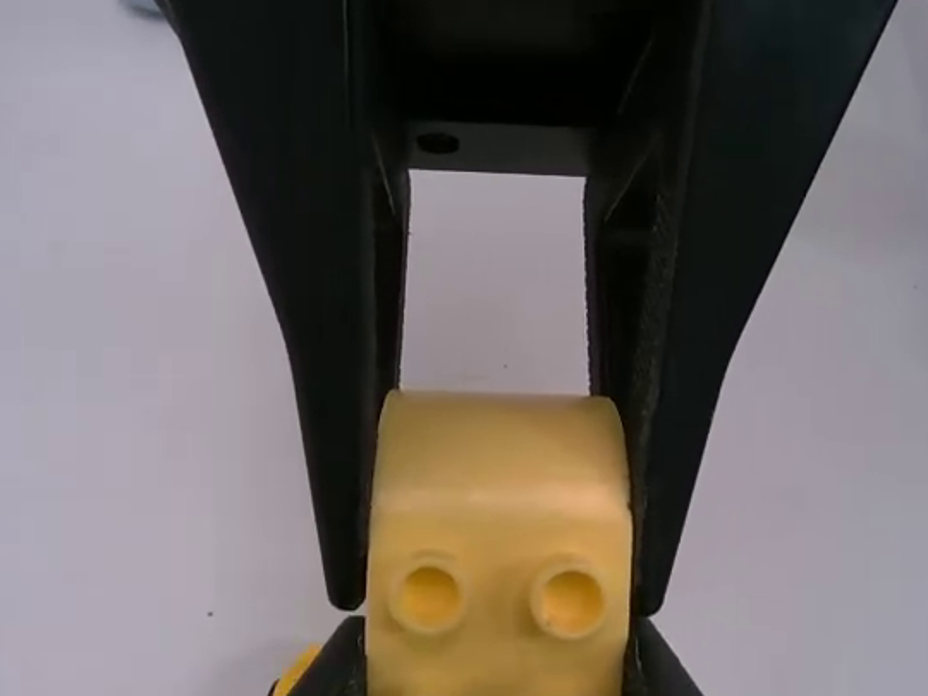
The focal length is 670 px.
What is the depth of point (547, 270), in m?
0.318
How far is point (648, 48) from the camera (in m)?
0.087
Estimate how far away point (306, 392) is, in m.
0.076
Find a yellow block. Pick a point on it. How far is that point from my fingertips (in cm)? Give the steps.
Where the fingertips would meet: pixel (478, 655), depth ≈ 9.5 cm
Yellow block: pixel (499, 511), depth ≈ 8.0 cm
Ahead = object depth − fingertip depth = 8.0 − 9.5 = -1.5 cm
Right of the fingertips ≈ 0.2 cm
Down from the fingertips ≈ -2.3 cm
Distance = √(ahead² + right² + down²) = √((-1.5)² + 0.2² + (-2.3)²) = 2.8 cm
